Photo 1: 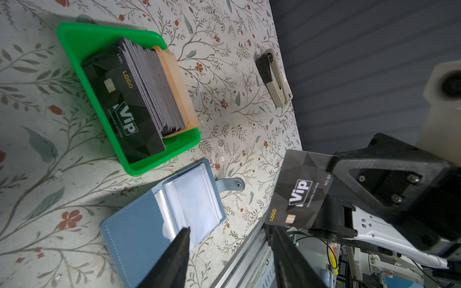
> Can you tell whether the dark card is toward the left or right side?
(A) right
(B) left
(A) right
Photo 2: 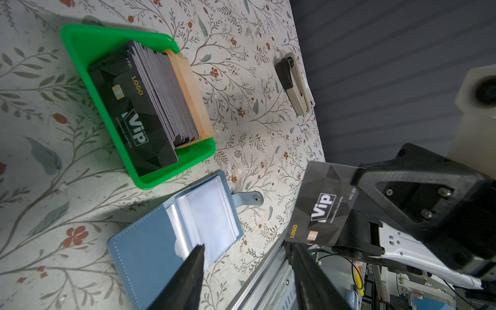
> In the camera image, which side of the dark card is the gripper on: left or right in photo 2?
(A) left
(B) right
(A) left
